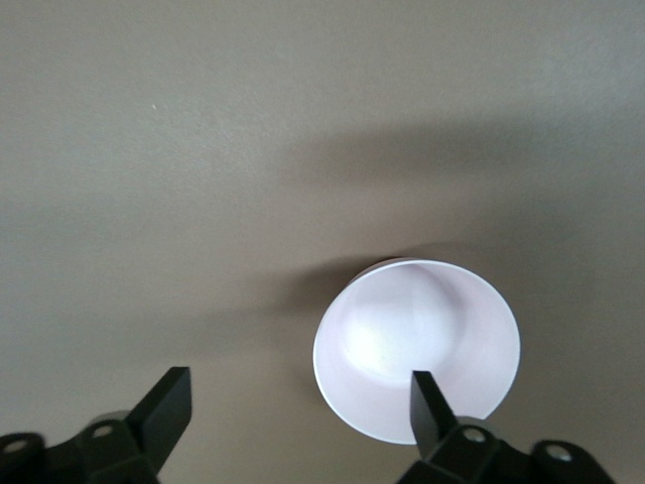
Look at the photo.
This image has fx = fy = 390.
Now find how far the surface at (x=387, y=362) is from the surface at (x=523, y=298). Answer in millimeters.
101 millimeters.
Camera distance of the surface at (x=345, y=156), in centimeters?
24.1 centimeters.
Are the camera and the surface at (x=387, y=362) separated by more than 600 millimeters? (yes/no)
No.
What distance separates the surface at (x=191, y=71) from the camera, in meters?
0.231 meters.
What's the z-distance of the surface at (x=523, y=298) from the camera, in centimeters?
26.1 centimeters.
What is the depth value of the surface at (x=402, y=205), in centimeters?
24.8 centimeters.
